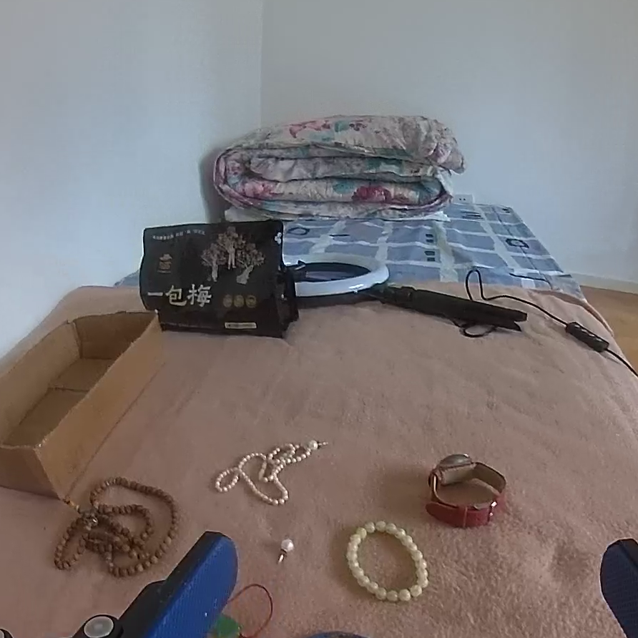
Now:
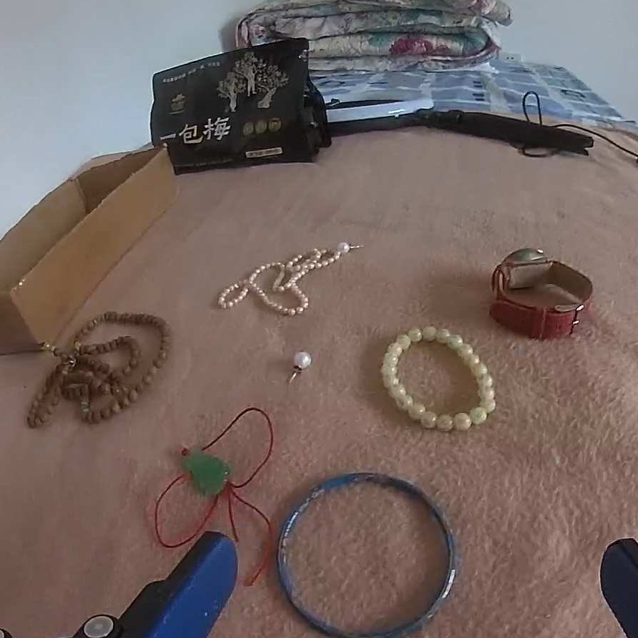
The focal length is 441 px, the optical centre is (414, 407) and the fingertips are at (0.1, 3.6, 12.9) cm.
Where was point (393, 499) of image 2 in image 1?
out of view
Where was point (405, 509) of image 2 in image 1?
out of view
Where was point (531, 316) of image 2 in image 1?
[455, 513]
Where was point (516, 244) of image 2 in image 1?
[449, 441]
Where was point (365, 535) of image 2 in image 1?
out of view
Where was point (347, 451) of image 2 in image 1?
[324, 616]
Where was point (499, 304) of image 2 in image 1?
[432, 503]
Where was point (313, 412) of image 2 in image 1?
[298, 586]
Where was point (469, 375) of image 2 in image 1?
[410, 560]
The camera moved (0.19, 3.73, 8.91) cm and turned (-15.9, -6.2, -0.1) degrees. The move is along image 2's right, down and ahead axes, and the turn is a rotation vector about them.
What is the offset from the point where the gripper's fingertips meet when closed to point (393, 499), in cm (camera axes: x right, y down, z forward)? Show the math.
Same point in image 1: out of view, so can't triangulate
Depth ≈ 17.8 cm
Right of the camera = (x - centre x) * depth / focal length = (393 - 414) * 17.8 / 441 = -0.8 cm
Down from the camera = (y - centre y) * depth / focal length = (499 - 407) * 17.8 / 441 = 3.7 cm
From the fingertips = (right, down, depth) - fingertips = (-0.8, 3.7, 17.8) - (0.1, 3.6, 12.9) = (-0.9, 0.1, 4.9) cm
Between the fingers? no
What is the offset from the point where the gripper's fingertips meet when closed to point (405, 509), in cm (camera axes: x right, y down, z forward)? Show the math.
Same point in image 1: out of view, so can't triangulate
Depth ≈ 17.5 cm
Right of the camera = (x - centre x) * depth / focal length = (405 - 414) * 17.5 / 441 = -0.4 cm
Down from the camera = (y - centre y) * depth / focal length = (509 - 407) * 17.5 / 441 = 4.0 cm
From the fingertips = (right, down, depth) - fingertips = (-0.4, 4.0, 17.5) - (0.1, 3.6, 12.9) = (-0.5, 0.4, 4.6) cm
Between the fingers? no
